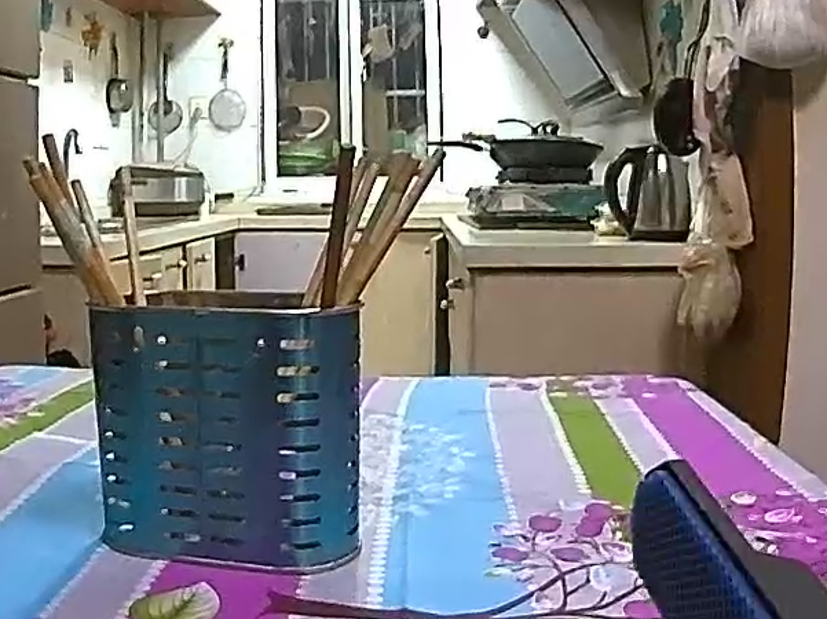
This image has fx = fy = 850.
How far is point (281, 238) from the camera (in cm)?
325.6
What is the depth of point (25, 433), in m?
0.67
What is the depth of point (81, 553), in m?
0.44
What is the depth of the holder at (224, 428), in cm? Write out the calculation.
Real size: about 14.1 cm
Opposite edges: (98, 433), (359, 433)
Size in the image = 359 - 98 = 261 px
Depth = focal length * real size / size in the image = 850 * 14.1 / 261 = 45.9 cm
